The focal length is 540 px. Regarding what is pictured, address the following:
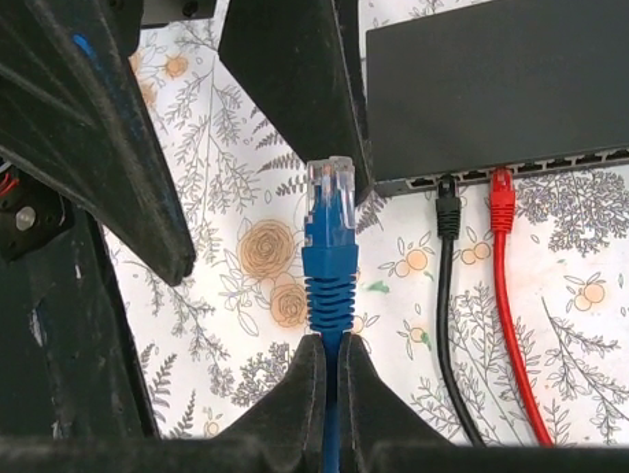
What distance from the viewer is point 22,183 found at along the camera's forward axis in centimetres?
44.7

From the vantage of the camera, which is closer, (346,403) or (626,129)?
(346,403)

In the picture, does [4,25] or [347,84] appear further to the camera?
[347,84]

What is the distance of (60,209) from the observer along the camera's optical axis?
1.388ft

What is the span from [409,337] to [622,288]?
0.368 ft

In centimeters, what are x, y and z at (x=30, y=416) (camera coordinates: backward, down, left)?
(-38.6, 13.0, 20.5)

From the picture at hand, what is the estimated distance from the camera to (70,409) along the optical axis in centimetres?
37.4

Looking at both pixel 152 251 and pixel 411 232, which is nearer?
pixel 152 251

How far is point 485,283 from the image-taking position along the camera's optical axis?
0.288 m

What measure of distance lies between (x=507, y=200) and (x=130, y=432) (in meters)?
0.276

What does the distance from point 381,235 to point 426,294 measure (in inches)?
1.79

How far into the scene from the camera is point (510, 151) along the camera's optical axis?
0.278 metres

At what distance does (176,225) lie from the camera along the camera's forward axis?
0.119 meters

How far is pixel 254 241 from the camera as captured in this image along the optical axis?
13.91 inches

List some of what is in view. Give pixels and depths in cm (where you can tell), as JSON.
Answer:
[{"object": "black switch", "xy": [525, 74], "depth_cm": 28.7}, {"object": "black cable", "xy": [446, 203]}, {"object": "red cable", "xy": [502, 203]}, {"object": "blue plug", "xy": [332, 239], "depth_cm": 13.4}]

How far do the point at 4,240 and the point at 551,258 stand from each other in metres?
0.407

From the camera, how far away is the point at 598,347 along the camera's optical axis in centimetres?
25.7

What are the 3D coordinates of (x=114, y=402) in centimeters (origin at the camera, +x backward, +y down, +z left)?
(-36.1, 11.2, 13.5)
